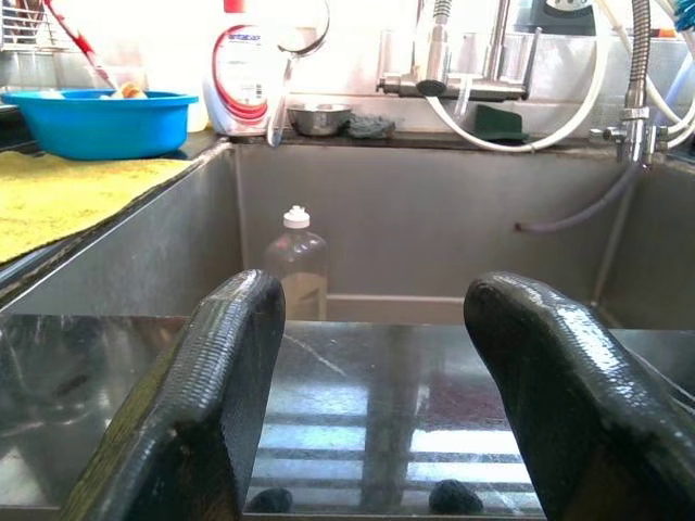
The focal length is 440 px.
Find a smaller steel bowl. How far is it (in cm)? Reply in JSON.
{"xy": [312, 119], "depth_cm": 53.7}
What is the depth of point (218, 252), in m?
0.486
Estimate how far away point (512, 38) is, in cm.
53.5
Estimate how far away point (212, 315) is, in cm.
7.2
